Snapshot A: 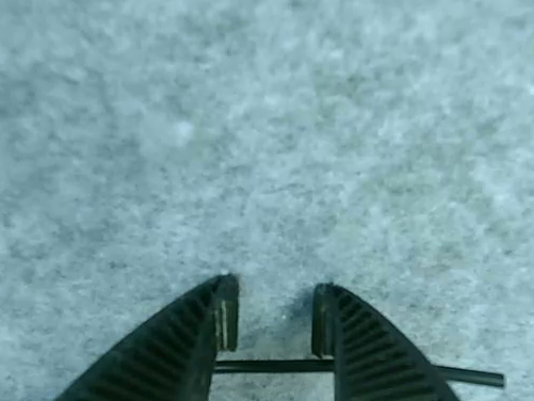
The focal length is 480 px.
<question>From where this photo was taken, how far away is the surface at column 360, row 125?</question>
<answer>9.6 centimetres</answer>
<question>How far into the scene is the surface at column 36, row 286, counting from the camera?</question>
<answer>11.5 centimetres</answer>
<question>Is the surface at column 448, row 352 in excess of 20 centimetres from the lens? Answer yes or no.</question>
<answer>no</answer>
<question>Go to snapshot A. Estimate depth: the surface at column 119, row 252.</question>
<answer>11.1 centimetres</answer>
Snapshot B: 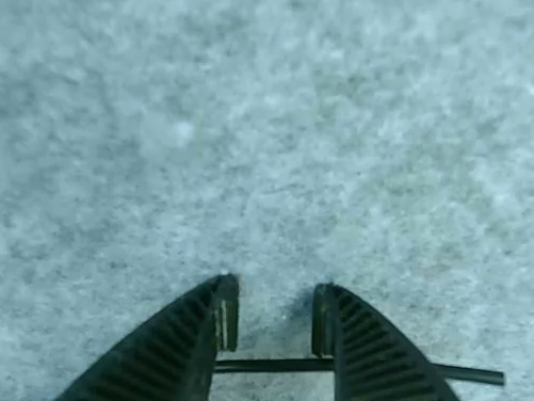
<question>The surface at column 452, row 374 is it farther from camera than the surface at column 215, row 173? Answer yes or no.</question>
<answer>yes</answer>
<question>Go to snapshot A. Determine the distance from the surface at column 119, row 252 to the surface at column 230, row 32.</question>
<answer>5.6 centimetres</answer>
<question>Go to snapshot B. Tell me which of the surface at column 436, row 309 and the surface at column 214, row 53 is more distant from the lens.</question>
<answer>the surface at column 436, row 309</answer>
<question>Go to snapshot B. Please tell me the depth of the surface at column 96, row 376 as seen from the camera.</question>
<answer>8.6 centimetres</answer>
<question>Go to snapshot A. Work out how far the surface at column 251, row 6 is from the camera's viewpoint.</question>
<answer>8.4 centimetres</answer>
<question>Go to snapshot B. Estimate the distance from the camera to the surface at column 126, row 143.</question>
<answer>9.7 centimetres</answer>
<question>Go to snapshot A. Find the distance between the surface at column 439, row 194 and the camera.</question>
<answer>10.4 centimetres</answer>
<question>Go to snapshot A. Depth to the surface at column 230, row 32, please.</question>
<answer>8.6 centimetres</answer>
